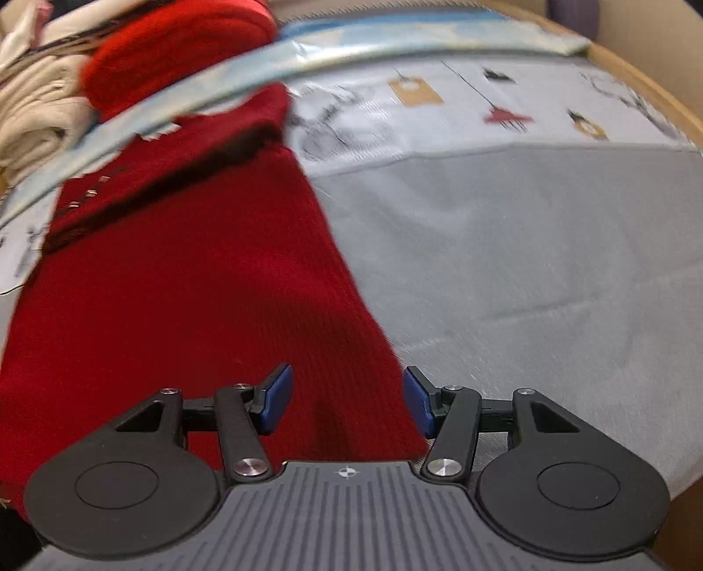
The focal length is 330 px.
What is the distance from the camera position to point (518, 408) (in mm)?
77

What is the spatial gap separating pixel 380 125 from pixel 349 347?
0.29 meters

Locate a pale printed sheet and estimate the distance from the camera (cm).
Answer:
(462, 101), 38.7 cm

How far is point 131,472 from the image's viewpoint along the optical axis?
4.7 centimetres

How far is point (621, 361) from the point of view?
0.17 meters

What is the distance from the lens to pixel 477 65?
1.526ft

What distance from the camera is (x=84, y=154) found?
1.929 feet

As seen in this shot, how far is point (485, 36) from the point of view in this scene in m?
0.56

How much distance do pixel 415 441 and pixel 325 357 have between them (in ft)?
0.26

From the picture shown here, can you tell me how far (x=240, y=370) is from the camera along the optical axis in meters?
0.21

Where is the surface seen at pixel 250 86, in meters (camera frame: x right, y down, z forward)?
(-0.191, -0.403, 0.526)

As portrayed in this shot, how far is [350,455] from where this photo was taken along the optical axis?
6.87 inches

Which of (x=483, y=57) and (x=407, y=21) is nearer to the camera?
(x=483, y=57)

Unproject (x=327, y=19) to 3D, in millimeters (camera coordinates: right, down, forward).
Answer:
(-70, -913, 805)

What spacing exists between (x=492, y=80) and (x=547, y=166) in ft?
0.83

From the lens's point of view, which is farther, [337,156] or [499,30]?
[499,30]

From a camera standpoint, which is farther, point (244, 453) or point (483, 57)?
point (483, 57)

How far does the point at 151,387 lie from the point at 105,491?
8.39 inches
